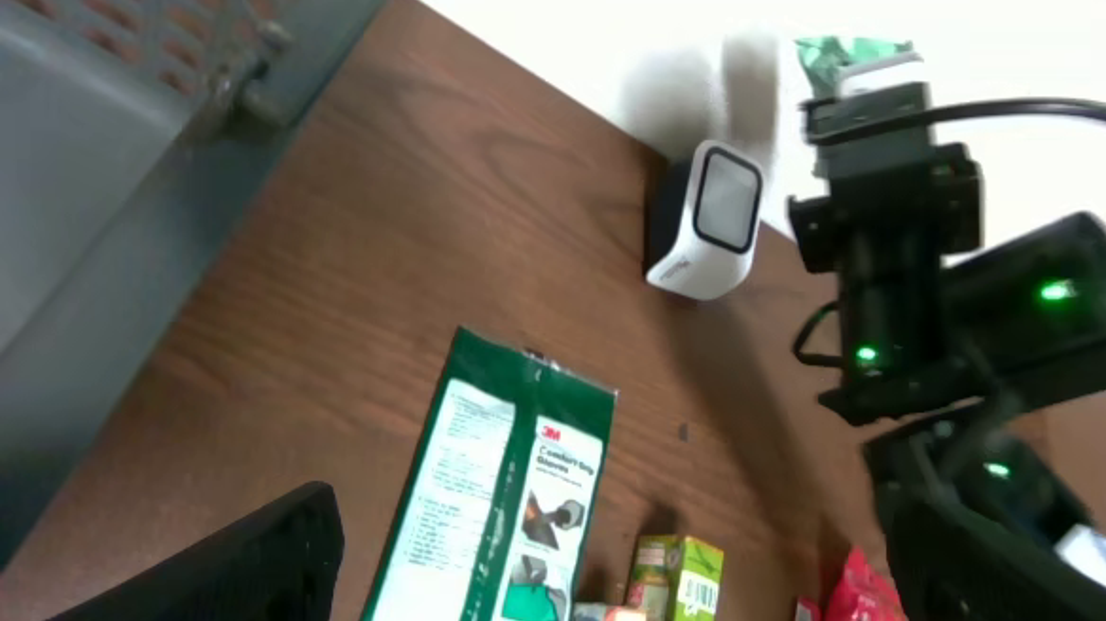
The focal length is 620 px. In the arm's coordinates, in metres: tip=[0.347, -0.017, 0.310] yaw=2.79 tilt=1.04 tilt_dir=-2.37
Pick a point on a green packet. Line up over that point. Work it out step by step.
Green packet: at (485, 538)
Where the gripper would land: (257, 558)
Gap right in the image ≈ 0.125 m
Gap up in the image ≈ 0.015 m
Image right, in the arm's axes = (cos(yaw), sin(yaw)) = (cos(2.79), sin(2.79)) = (-0.939, 0.344)
Image up, in the arm's axes = (-sin(yaw), cos(yaw)) = (-0.344, -0.939)
Move = gap right × image right + gap up × image up = 0.125 × (-0.939, 0.344) + 0.015 × (-0.344, -0.939) = (-0.123, 0.029) m
New position = tip + move = (0.347, -0.017) + (-0.123, 0.029) = (0.224, 0.012) m
Distance to move = √((-0.123)² + 0.029²) = 0.126 m
Lined up before the move (within 0.02 m)? 0.126 ≥ 0.02, so no
